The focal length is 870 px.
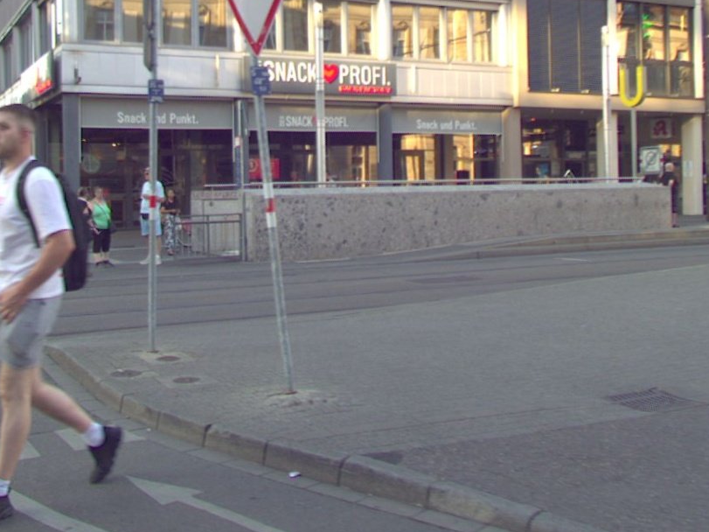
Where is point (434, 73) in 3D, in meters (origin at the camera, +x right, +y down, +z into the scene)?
(2.58, -6.05, 28.05)

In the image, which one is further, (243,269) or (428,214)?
(428,214)

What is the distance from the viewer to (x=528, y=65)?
29.8 metres

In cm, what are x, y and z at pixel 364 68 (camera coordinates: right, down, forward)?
(28, -591, 2660)

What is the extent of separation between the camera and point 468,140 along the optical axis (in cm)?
3410

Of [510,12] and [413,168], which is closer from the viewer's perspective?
[510,12]

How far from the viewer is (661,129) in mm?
35431

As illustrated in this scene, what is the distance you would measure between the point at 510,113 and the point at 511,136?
742mm

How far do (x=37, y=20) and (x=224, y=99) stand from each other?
282 inches

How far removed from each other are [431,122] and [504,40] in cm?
395

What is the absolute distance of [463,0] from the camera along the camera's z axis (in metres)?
28.5

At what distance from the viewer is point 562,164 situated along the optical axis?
1427 inches

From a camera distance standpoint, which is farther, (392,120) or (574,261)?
(392,120)

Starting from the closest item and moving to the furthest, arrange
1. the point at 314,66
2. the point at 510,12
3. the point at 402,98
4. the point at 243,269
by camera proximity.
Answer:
the point at 243,269 → the point at 314,66 → the point at 402,98 → the point at 510,12

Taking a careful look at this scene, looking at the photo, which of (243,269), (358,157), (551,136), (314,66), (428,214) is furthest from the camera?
(551,136)

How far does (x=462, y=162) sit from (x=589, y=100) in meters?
5.28

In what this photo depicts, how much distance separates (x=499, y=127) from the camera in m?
29.9

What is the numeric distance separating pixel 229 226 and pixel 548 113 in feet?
51.8

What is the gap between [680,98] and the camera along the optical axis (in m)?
34.0

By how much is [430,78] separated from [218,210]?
10502 millimetres

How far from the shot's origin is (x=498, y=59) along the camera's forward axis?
29614mm

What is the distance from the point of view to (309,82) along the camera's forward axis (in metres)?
25.6

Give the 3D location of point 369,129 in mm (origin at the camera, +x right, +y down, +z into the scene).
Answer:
(460, -4226, 27490)
